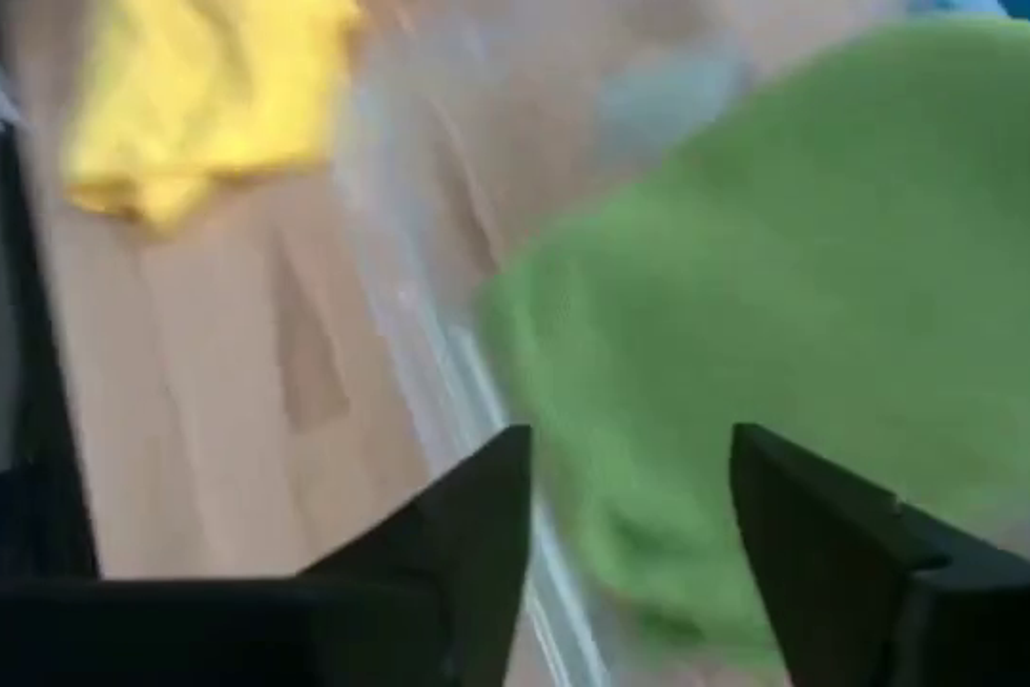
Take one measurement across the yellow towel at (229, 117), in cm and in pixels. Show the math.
Actual size ≈ 14.0 cm
Opposite edges: (75, 117), (330, 117)
Size in pixels = 330 − 75 = 255 px
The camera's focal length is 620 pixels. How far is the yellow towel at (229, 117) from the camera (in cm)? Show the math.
Depth = focal length × actual size / size in pixels = 620 × 14.0 / 255 = 34.0 cm
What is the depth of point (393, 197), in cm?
33.6
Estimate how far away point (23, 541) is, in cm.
28.9
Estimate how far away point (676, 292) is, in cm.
21.7
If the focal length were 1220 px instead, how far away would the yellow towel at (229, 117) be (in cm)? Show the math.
Depth = focal length × actual size / size in pixels = 1220 × 14.0 / 255 = 67.0 cm
